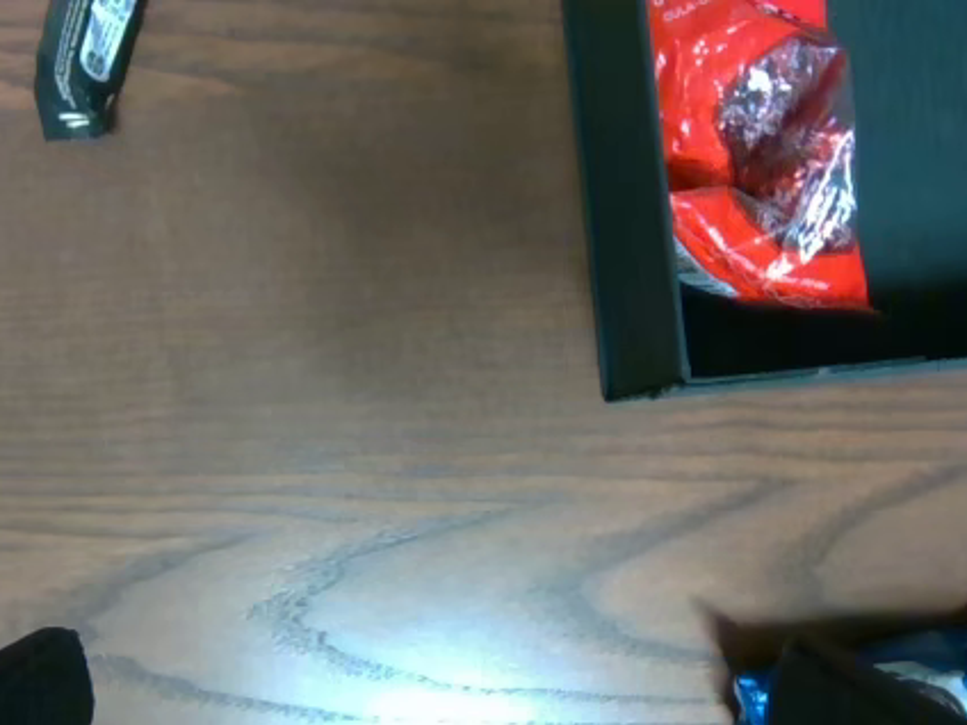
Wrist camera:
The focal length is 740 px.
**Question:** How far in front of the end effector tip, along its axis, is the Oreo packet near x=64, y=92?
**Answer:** 235 millimeters

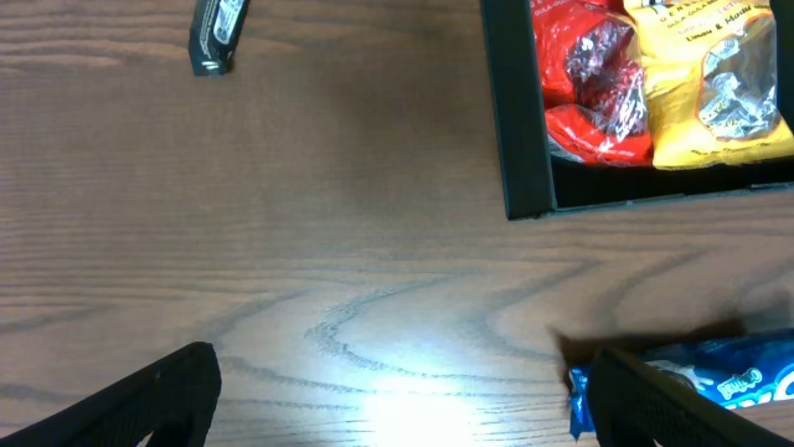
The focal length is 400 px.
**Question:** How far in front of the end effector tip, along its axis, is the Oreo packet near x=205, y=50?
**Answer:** 235 millimeters

